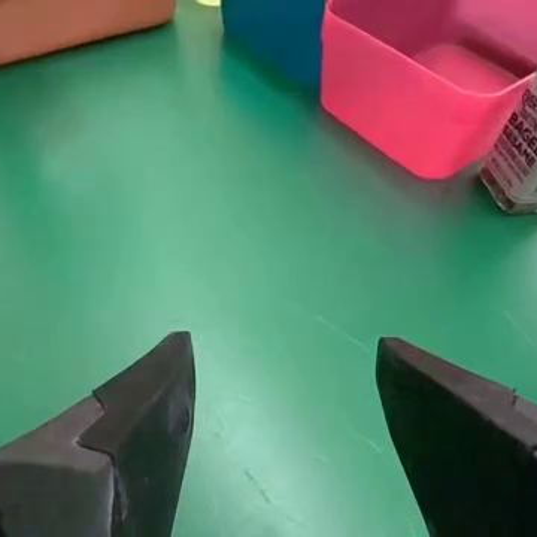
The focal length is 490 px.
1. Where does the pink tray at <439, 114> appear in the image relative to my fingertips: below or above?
Above.
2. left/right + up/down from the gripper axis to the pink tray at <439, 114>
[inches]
3.8 in to the right; 1.7 in up.
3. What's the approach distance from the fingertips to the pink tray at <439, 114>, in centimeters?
18.8 cm.
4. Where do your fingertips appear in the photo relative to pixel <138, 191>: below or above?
Below.
